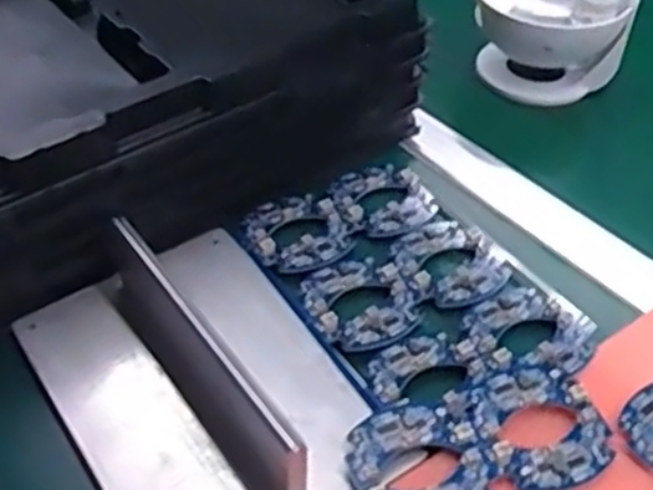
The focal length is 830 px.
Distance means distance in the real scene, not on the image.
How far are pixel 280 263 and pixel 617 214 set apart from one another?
0.336m

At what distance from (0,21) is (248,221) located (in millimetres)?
209

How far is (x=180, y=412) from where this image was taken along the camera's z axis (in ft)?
1.389

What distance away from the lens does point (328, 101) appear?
1.718ft

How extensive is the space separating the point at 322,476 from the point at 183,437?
7.1 centimetres

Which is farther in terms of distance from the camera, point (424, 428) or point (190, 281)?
point (190, 281)

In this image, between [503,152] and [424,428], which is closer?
[424,428]

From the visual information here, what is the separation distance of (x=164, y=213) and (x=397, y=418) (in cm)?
19.0

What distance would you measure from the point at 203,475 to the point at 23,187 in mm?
171

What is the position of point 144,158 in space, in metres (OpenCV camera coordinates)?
(-0.101, -0.048, 0.459)

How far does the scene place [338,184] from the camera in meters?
0.547

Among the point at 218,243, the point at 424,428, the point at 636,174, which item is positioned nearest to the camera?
the point at 424,428

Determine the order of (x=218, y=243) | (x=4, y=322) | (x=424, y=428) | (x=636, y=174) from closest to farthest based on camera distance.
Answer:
(x=424, y=428) → (x=4, y=322) → (x=218, y=243) → (x=636, y=174)

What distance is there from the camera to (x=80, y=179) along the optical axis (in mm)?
438

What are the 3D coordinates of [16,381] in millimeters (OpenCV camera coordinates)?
(-177, 78, 469)

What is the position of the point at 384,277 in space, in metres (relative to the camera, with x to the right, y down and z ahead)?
(0.034, 0.019, 0.490)

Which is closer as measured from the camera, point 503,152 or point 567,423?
point 567,423

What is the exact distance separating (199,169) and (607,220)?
0.373 m

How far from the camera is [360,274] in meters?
0.492

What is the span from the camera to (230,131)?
48.9 cm

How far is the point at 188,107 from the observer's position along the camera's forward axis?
0.462 meters

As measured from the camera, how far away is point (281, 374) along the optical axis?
43.9 centimetres

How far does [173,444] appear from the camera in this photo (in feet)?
1.332
